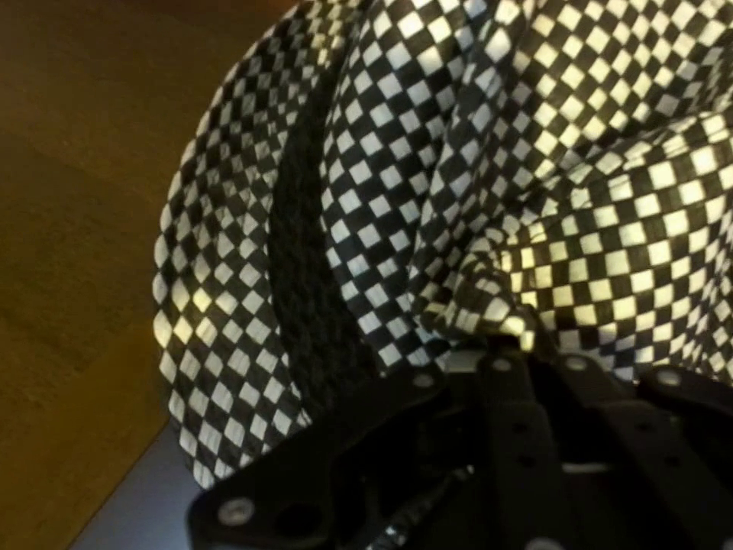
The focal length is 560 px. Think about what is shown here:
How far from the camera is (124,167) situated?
227mm

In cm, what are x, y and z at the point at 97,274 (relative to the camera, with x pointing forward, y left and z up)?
(20.0, 9.2, 0.0)

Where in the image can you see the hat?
(624, 253)

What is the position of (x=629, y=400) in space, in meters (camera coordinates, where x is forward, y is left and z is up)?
(0.103, -0.050, -0.024)

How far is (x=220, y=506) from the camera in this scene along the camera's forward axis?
8.6cm

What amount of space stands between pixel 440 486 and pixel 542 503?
50 millimetres

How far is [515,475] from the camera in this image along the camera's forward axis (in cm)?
8.2

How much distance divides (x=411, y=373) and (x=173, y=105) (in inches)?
7.12

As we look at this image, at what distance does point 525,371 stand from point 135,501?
117 millimetres

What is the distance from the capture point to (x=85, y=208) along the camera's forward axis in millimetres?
217

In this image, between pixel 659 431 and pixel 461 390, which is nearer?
pixel 659 431

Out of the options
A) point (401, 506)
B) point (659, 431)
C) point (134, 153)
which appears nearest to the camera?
point (659, 431)

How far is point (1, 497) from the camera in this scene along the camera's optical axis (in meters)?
0.162

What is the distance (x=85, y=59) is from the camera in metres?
0.265

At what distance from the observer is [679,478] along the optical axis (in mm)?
80

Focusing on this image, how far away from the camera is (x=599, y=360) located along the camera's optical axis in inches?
5.62

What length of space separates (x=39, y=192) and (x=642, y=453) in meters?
0.224

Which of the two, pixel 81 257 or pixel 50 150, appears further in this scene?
pixel 50 150
